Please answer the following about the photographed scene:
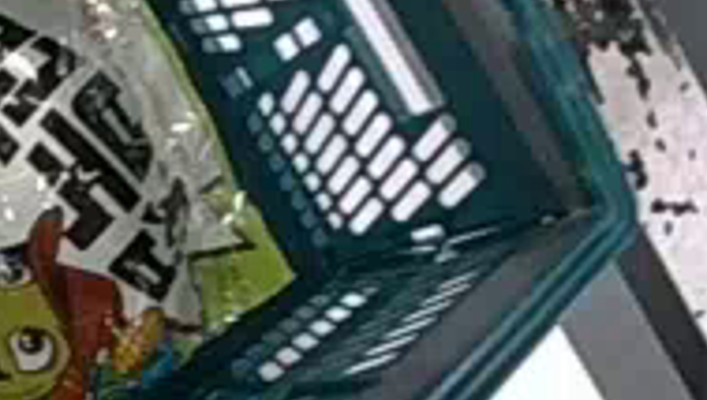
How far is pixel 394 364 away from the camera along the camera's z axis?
0.708ft

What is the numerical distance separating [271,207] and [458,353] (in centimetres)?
14.6

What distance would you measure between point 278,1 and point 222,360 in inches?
5.38

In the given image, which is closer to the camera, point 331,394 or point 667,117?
point 331,394

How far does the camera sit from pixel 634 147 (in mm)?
1718

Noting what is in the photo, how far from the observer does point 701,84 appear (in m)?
1.895

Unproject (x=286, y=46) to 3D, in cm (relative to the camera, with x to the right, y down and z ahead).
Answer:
(-2.6, -5.7, 30.0)

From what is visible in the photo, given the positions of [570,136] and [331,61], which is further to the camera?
[331,61]

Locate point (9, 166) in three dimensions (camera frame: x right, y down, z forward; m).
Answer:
(-0.108, -0.011, 0.244)

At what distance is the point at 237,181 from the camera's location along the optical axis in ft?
1.072

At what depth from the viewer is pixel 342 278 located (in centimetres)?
34.0

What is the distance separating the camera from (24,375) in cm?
24.2

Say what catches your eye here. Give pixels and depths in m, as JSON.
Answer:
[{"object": "snack bag", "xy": [110, 143], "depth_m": 0.273}]

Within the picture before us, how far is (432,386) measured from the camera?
0.196m

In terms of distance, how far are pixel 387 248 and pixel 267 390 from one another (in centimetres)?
8.1

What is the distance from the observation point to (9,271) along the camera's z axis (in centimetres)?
24.1

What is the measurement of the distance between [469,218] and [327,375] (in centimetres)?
7.5
